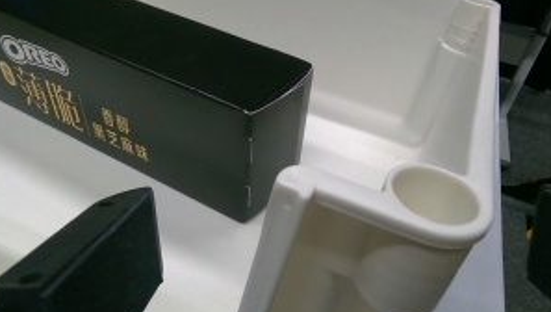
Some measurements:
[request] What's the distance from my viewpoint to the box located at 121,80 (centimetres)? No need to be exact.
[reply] 16 cm
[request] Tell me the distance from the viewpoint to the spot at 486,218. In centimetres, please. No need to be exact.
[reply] 6 cm
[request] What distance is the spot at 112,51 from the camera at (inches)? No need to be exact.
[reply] 6 in
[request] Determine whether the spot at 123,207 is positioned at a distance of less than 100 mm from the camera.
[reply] yes
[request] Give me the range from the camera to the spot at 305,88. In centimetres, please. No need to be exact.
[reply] 16 cm
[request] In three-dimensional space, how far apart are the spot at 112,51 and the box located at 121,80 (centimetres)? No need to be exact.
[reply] 1 cm
